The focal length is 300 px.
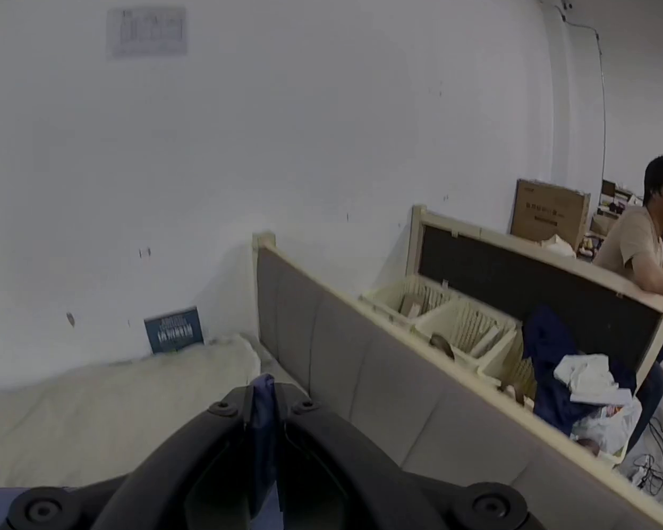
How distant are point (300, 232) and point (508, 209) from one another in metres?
2.029

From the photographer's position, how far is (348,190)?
3.705 ft

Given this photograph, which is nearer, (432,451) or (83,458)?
(432,451)

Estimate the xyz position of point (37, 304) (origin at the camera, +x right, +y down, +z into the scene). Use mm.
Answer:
(-819, 121, 566)

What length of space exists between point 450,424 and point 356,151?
38.25 inches

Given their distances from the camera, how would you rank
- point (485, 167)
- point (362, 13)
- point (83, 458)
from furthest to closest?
point (485, 167) > point (362, 13) > point (83, 458)

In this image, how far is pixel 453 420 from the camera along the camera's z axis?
0.361 m

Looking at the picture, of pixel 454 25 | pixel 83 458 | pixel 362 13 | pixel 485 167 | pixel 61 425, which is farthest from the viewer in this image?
pixel 485 167

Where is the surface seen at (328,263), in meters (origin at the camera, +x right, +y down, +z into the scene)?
(-0.011, -0.005, 1.190)

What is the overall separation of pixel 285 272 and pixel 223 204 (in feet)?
1.009

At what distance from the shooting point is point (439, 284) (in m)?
1.421

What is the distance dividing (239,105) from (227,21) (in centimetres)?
27.2

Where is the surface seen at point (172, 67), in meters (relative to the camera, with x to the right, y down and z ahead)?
(-0.400, -0.537, 0.613)

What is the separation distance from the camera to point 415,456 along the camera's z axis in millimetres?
416

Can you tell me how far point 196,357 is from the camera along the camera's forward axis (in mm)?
819

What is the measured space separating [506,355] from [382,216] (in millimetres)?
788

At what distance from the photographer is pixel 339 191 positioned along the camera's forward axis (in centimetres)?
110.6

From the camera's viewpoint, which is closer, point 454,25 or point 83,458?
point 83,458

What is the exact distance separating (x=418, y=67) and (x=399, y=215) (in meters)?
0.695

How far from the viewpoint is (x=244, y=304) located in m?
1.010

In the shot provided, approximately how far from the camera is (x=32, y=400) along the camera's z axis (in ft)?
1.662

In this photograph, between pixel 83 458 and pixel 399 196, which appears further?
pixel 399 196

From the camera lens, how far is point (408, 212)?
4.587ft
